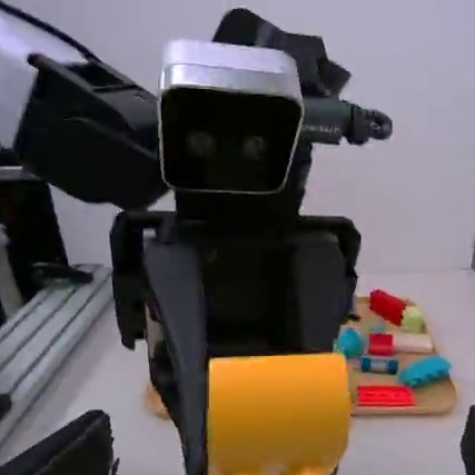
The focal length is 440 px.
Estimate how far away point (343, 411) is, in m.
0.100
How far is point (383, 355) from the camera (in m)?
0.583
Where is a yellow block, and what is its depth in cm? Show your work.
Location: (279, 408)
Endpoints: (207, 438), (347, 433)
Size in pixels = sqrt((347 - 207)^2 + (438 - 433)^2) = 140 px
True size ≈ 3.2 cm
Depth = focal length * true size / size in pixels = 440 * 3.2 / 140 = 10.1 cm
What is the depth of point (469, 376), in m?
0.562
